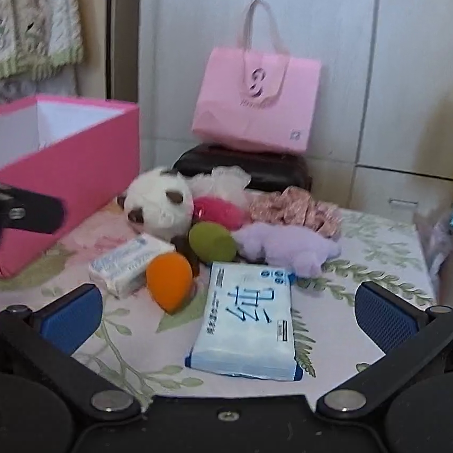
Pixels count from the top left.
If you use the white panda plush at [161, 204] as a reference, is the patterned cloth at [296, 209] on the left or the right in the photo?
right
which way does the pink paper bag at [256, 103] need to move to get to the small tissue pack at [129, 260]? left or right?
left
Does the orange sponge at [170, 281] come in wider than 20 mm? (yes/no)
yes
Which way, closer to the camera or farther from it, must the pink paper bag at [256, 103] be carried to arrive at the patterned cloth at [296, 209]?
closer
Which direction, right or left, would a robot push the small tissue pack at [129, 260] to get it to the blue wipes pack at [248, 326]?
right
